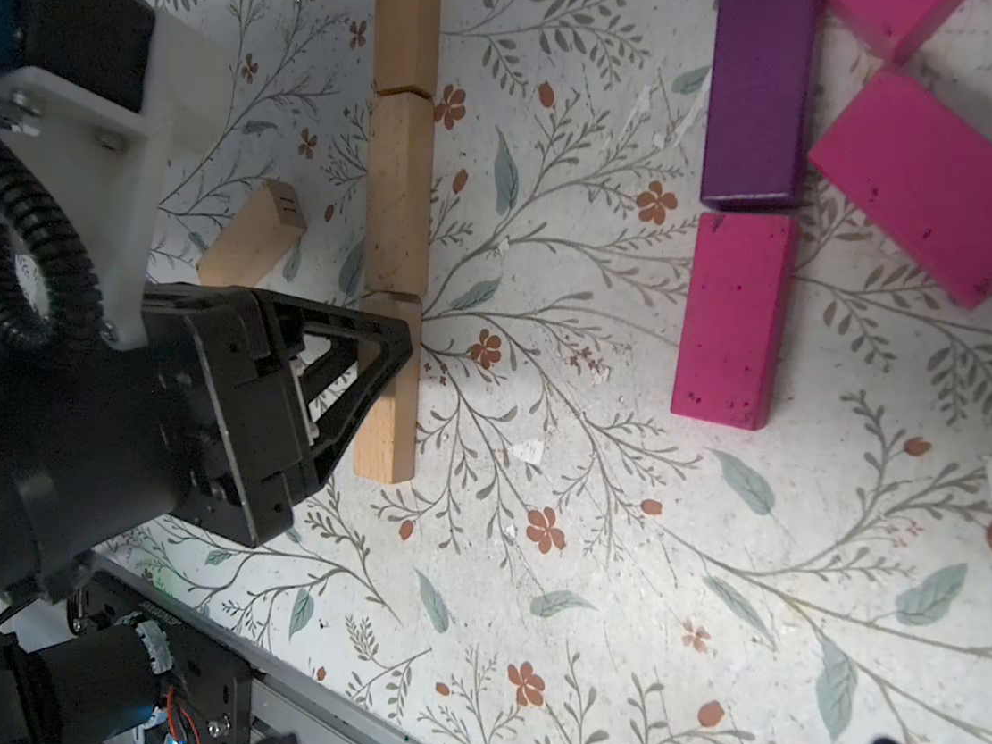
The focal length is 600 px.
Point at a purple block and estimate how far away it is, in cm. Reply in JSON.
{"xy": [772, 4], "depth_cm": 17.4}
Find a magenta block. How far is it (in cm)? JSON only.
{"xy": [933, 182], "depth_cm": 15.7}
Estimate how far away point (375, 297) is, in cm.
27.2
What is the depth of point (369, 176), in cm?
26.0
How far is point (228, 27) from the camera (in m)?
0.33
